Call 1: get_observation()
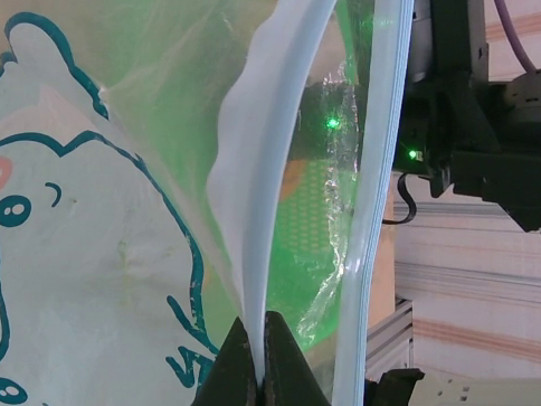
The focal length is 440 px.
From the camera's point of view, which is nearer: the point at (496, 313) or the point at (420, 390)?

The point at (420, 390)

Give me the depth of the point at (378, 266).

0.732 meters

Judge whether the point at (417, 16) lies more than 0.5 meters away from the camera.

No

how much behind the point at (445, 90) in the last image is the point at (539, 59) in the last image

0.450 meters

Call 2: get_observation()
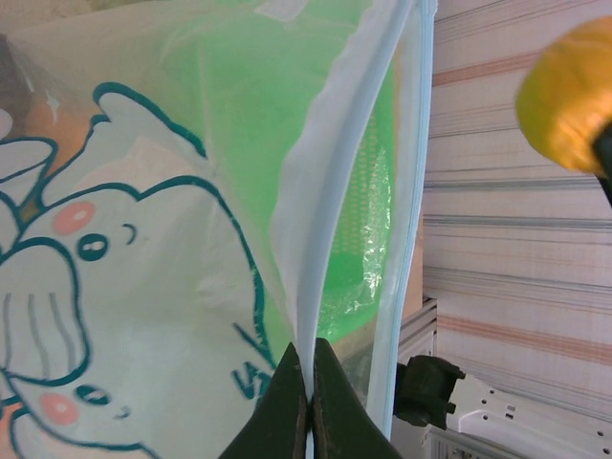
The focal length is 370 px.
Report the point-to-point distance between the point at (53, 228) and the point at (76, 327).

0.069 meters

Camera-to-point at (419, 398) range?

0.489 meters

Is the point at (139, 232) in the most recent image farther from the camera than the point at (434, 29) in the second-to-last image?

Yes

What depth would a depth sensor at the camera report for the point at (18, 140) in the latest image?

0.243 meters

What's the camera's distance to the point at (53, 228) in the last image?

0.248 meters

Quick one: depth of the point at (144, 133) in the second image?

0.264 meters

